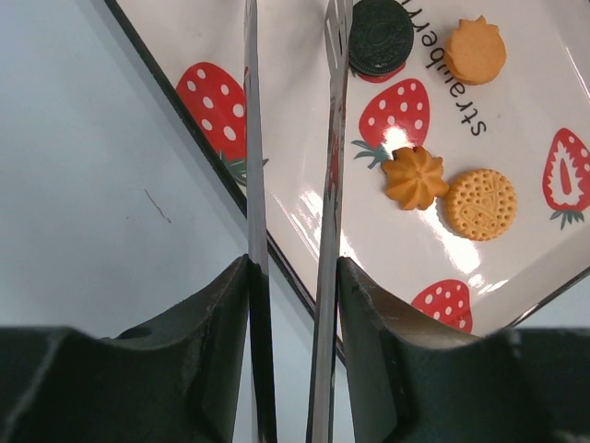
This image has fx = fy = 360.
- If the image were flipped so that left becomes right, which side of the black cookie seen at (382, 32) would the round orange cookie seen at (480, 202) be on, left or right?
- Left.
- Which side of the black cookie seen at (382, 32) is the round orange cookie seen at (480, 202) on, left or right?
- Right.
